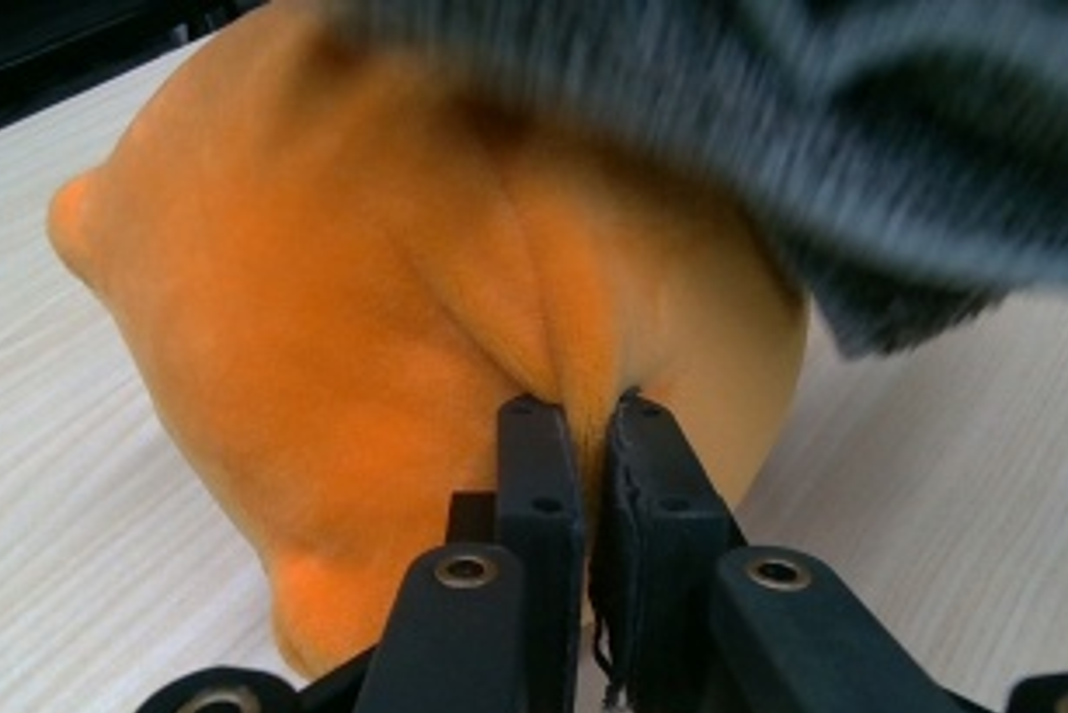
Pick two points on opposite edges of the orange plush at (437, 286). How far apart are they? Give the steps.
Physical size ≈ 8.2 cm
Opposite edges: (170, 436), (653, 166)
Apparent size = √((653 - 170)² + (436 - 166)²) = 553 px
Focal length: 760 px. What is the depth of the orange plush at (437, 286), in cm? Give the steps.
Depth = focal length × physical size / apparent size = 760 × 8.2 / 553 = 11.3 cm
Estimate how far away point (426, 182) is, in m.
0.11
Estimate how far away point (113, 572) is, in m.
0.19
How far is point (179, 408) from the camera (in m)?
0.11
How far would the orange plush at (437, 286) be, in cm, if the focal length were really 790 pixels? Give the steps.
Depth = focal length × physical size / apparent size = 790 × 8.2 / 553 = 11.7 cm
